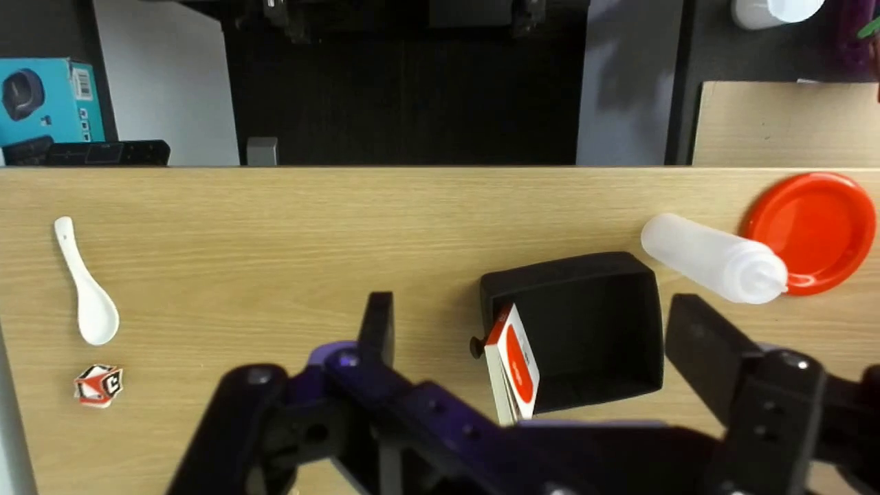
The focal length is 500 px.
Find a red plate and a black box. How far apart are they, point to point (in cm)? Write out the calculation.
Red plate: at (811, 218), depth ≈ 54.6 cm
Black box: at (585, 298), depth ≈ 56.1 cm
Offset across the image ≈ 25.6 cm
Depth offset = 56.1 - 54.6 = 1.5 cm
Total distance = sqrt(offset across the image^2 + depth offset^2) = sqrt(25.6^2 + 1.5^2) = 25.6 cm
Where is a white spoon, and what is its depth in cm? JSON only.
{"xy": [96, 308], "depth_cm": 53.3}
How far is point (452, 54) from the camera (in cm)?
123.5
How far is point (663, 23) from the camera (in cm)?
79.7
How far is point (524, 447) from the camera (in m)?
0.078
